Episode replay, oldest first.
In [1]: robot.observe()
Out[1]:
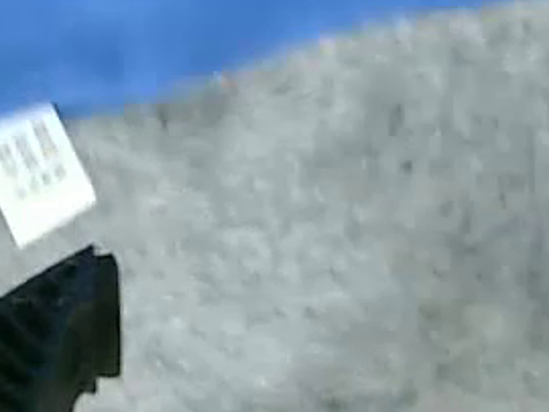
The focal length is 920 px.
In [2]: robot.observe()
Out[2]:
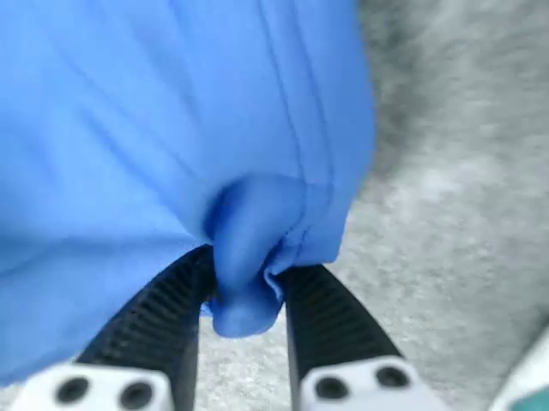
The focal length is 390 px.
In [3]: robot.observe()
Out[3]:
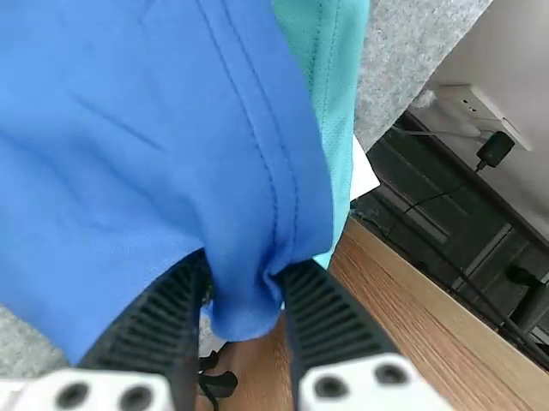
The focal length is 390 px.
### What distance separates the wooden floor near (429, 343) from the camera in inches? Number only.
9.6

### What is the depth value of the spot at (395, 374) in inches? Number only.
3.1

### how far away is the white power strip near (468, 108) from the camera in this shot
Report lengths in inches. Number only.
26.4

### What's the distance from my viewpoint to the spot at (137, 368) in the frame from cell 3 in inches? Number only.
3.2

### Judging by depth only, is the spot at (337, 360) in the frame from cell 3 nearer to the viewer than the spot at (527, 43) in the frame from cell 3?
Yes.

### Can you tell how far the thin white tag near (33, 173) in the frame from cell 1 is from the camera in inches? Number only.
6.6

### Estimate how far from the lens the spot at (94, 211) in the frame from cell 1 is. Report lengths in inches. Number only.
7.0

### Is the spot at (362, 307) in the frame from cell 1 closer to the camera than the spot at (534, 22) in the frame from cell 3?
Yes.

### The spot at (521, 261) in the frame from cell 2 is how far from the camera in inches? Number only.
5.6

